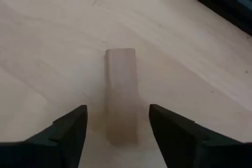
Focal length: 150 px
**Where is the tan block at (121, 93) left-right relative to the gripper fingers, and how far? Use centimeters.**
right 0.4 cm

